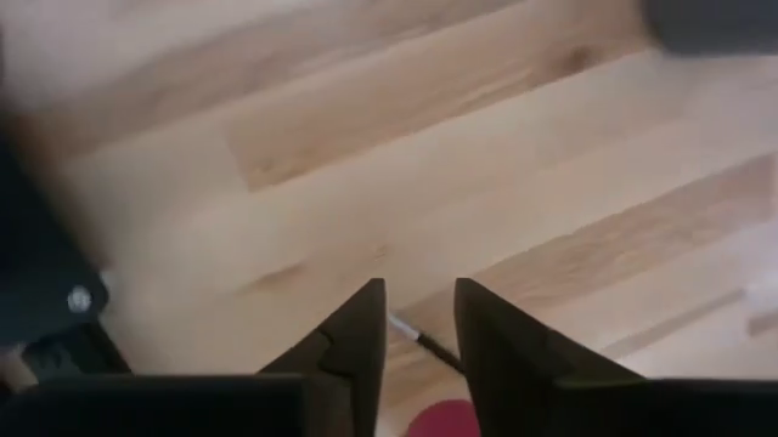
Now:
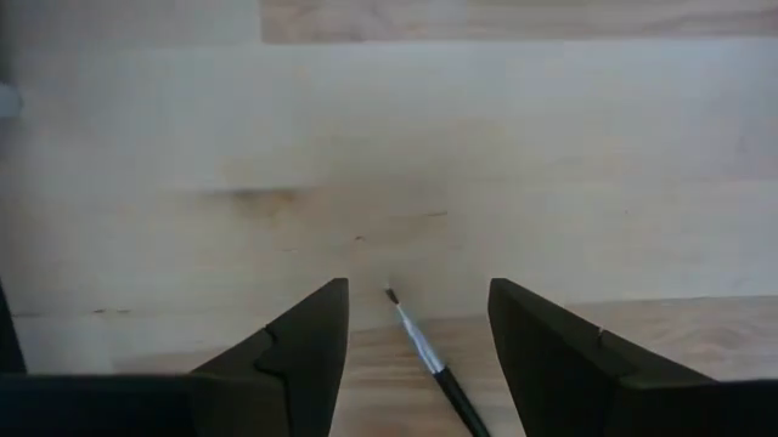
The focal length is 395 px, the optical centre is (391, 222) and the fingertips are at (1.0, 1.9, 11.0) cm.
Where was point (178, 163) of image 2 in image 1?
[226, 273]
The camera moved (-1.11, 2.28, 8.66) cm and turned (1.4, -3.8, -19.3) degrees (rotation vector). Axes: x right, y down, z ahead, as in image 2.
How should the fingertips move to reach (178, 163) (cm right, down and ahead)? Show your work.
In image 1: (226, 273)
Lens distortion: small
Without the rotation = (226, 273) rotated by (-1.4, 3.8, 19.3) degrees = (246, 229)
Shift in x = 246 - 178 = 68 px
Pixels from centre = 246 - 391 = -145 px
Depth = (focal length × move right - pixels from centre × move ahead) / shift = (395 × (-1.11) - (-145) × 8.66) / 68 = (-438.45 - (-1255.7)) / 68 = 817.25 / 68 = 12.0 cm
Right of the camera = (x - centre x) × depth / focal length = (178 - 391) × 12.0 / 395 = -6.5 cm
Down from the camera = (y - centre y) × depth / focal length = (163 - 222) × 12.0 / 395 = -1.8 cm
Offset = (right, down, depth) - fingertips = (-6.5, -1.8, 12.0) - (1.0, 1.9, 11.0) = (-7.5, -3.7, 1.0) cm
Is that point where the fingertips would close? no
